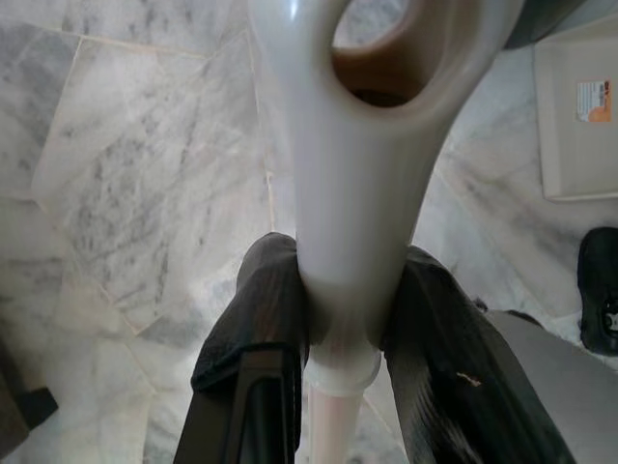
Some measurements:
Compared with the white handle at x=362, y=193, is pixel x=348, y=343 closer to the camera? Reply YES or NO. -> NO
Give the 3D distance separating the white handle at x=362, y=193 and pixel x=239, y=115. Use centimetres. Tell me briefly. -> Straight-line distance, the white handle at x=362, y=193 to pixel x=239, y=115: 68.6 centimetres.
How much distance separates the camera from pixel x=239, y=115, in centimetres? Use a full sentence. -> From where the picture was taken, pixel x=239, y=115 is about 70.0 centimetres away.
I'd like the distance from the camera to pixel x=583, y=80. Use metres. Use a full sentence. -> The distance from the camera to pixel x=583, y=80 is 0.604 metres.
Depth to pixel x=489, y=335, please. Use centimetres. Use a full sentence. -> From where the picture was taken, pixel x=489, y=335 is about 6.3 centimetres away.
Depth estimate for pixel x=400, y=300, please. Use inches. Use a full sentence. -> The range from the camera to pixel x=400, y=300 is 3.1 inches.
